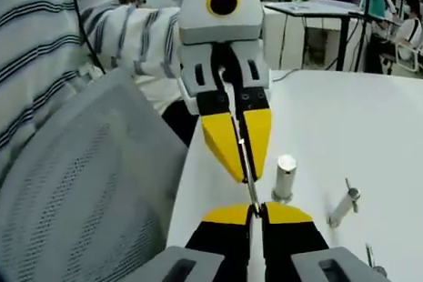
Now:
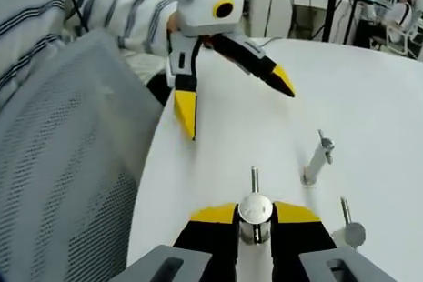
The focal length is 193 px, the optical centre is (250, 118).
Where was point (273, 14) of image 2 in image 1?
[287, 40]
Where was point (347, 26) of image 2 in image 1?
[358, 48]
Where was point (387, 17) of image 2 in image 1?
[397, 35]
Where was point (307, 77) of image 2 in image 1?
[328, 112]
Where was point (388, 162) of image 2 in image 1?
[406, 194]
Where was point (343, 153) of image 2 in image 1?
[364, 190]
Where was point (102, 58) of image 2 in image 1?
[123, 99]
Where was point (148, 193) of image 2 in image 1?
[178, 235]
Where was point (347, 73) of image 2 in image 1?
[365, 104]
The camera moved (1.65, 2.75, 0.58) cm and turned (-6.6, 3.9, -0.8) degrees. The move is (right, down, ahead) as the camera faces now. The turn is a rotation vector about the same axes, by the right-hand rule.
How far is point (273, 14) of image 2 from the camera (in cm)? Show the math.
Match in image 1: (287, 40)
Lens distortion: too large to triangulate
Depth: about 182.6 cm
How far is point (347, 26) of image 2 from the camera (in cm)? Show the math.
Match in image 1: (358, 48)
Lens distortion: too large to triangulate
Depth: about 161.0 cm
